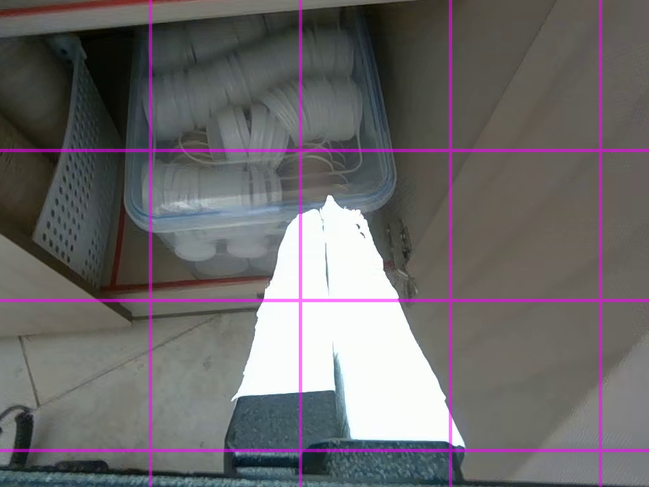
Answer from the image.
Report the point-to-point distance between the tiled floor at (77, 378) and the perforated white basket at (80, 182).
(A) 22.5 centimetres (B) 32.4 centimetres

(B) 32.4 centimetres

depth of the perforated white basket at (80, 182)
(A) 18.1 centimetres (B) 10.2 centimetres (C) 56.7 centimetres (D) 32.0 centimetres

(C) 56.7 centimetres

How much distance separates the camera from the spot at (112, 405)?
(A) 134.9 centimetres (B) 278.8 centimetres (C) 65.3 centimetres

(C) 65.3 centimetres

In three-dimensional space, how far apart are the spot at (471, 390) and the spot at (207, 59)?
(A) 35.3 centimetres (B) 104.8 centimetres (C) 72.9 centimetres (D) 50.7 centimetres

(D) 50.7 centimetres

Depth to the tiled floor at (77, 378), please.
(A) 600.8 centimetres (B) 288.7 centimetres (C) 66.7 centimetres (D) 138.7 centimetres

(C) 66.7 centimetres

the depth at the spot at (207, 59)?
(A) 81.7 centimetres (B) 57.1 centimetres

(B) 57.1 centimetres

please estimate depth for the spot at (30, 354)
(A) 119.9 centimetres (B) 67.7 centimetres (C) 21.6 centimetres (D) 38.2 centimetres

(B) 67.7 centimetres

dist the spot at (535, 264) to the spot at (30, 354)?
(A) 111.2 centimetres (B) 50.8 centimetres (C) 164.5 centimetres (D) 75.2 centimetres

(D) 75.2 centimetres

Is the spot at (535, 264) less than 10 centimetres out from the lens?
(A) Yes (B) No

(B) No

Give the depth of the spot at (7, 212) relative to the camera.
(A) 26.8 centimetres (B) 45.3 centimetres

(B) 45.3 centimetres

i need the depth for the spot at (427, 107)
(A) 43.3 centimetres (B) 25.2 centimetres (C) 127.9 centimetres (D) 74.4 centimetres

(A) 43.3 centimetres

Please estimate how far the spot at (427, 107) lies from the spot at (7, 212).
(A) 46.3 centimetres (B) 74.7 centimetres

(A) 46.3 centimetres

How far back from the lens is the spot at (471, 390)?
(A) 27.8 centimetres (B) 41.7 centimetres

(B) 41.7 centimetres

